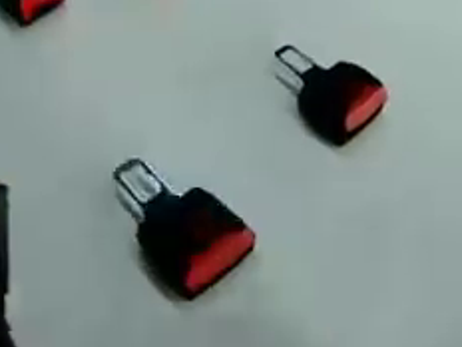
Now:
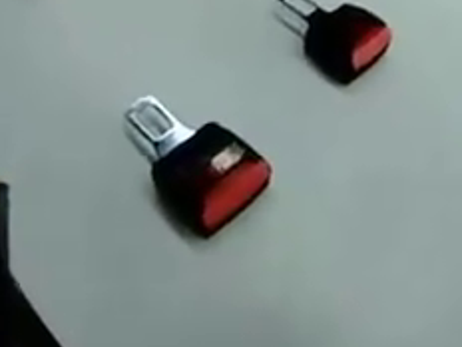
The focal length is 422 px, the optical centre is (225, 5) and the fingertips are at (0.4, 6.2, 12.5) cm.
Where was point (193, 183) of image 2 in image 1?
[178, 247]
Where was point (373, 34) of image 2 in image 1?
[368, 95]
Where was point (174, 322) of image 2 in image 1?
out of view
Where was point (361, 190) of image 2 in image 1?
[349, 251]
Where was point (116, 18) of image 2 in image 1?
[110, 69]
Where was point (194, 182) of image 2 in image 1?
[178, 246]
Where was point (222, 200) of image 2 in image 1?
[205, 264]
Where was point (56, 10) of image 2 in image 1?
[51, 60]
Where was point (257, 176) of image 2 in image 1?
[242, 242]
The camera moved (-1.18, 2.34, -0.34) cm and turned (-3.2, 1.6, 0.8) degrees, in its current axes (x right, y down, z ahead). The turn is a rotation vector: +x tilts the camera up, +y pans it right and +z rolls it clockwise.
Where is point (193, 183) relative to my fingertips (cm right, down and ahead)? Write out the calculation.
In image 1: (178, 247)
Lens distortion: too large to triangulate
Estimated depth ~ 19.4 cm
Right of the camera ~ -1.5 cm
Down from the camera ~ 8.7 cm
From the fingertips = (right, down, depth) - fingertips = (-1.5, 8.7, 19.4) - (0.4, 6.2, 12.5) = (-1.9, 2.5, 6.9) cm
Between the fingers? no
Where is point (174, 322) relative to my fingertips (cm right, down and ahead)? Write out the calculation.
In image 1: out of view, so can't triangulate
Estimated depth ~ 15.9 cm
Right of the camera ~ -2.4 cm
Down from the camera ~ 15.1 cm
From the fingertips = (right, down, depth) - fingertips = (-2.4, 15.1, 15.9) - (0.4, 6.2, 12.5) = (-2.8, 8.9, 3.4) cm
Between the fingers? no
